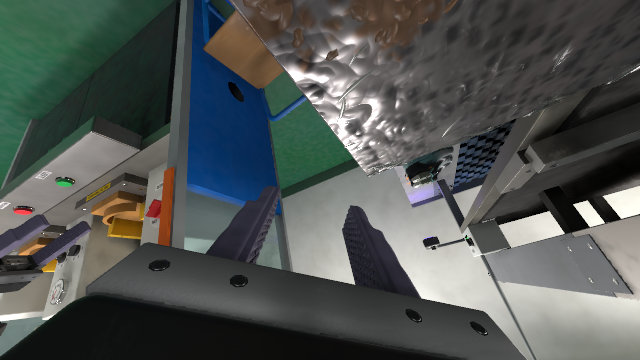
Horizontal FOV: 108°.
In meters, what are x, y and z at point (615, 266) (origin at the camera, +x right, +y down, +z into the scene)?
(0.582, 0.170, 0.460)

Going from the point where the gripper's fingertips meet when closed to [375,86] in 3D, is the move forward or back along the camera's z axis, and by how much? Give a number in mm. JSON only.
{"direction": "back", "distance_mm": 23}

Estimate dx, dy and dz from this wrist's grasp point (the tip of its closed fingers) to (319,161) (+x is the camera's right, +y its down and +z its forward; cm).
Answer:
(0.1, -22.1, 230.0)

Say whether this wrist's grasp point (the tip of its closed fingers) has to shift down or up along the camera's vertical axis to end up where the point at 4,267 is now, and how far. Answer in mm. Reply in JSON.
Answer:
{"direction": "down", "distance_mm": 127}

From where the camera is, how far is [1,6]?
2.992ft

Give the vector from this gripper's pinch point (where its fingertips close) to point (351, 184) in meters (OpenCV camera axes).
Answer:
(0.344, 0.024, 2.319)

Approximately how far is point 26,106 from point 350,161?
7.716 ft

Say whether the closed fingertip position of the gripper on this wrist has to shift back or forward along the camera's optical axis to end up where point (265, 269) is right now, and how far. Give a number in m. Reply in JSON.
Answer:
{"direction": "back", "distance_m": 0.114}

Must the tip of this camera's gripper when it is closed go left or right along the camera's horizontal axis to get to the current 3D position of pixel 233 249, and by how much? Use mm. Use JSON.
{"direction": "left", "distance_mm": 28}

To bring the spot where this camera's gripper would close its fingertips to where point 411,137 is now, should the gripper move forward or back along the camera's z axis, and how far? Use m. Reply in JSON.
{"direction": "forward", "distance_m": 0.048}

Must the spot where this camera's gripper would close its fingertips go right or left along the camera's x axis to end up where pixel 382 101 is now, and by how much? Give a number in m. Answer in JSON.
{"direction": "right", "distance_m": 0.053}

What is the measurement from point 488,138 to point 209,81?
1252mm

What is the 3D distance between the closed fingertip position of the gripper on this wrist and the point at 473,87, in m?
0.161

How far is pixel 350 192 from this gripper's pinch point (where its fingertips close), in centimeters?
232.0

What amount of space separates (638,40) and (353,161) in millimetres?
2394

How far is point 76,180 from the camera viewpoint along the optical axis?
0.695 metres

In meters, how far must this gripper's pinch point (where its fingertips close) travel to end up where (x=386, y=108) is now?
0.100

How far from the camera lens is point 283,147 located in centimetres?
212.5

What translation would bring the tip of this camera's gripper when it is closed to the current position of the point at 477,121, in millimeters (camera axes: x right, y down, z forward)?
(163, -82, 48)

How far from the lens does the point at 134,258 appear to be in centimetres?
6.1
